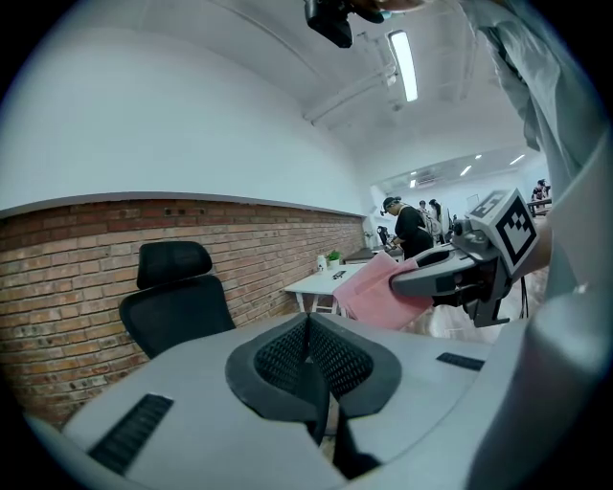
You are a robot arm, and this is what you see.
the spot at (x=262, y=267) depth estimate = 1.19 m
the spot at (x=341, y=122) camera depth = 2.19 m
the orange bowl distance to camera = not in frame
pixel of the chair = (x=177, y=297)
